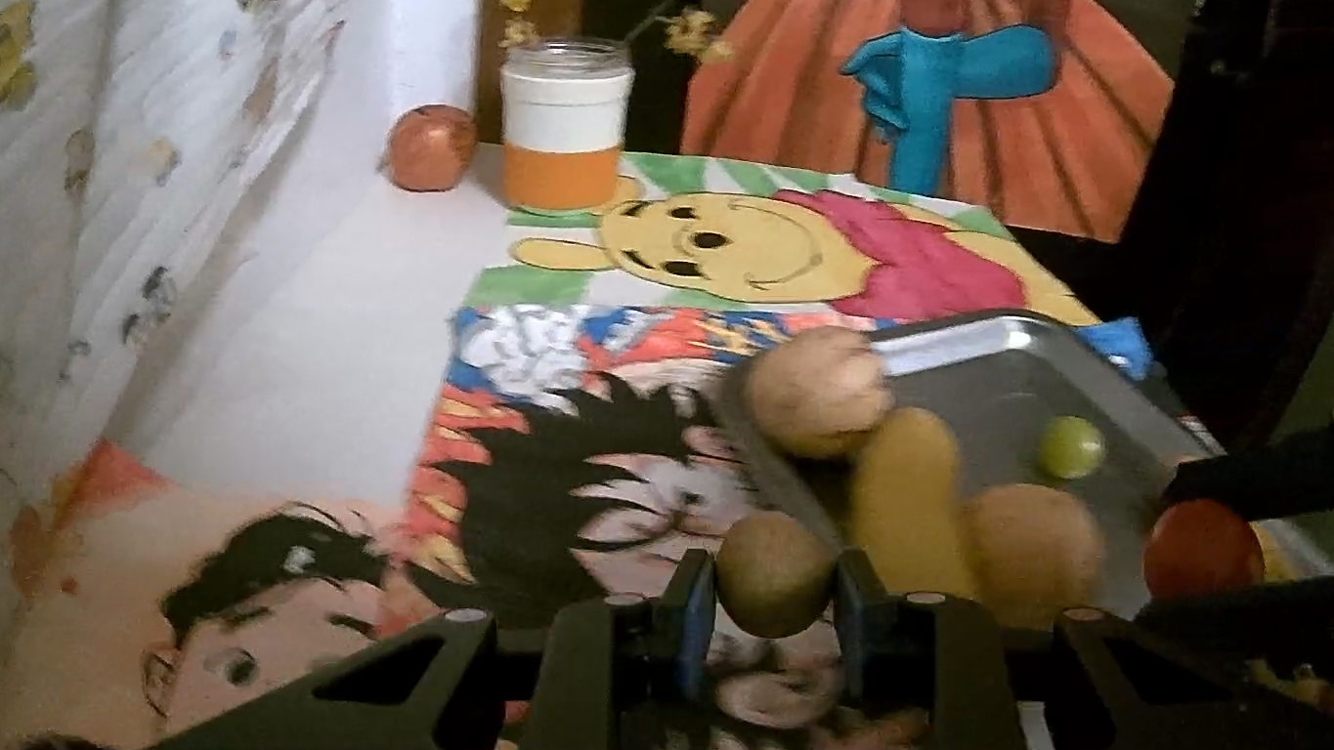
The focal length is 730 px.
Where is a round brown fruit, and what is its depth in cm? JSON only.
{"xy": [816, 392], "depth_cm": 25.5}
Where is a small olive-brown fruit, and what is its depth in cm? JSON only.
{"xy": [774, 572], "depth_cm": 15.0}
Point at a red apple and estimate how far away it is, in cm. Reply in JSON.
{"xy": [432, 147], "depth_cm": 42.7}
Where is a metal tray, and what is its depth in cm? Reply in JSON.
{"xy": [1021, 372], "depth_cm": 35.3}
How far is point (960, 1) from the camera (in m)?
0.69
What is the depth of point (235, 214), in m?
0.28
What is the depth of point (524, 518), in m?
0.23
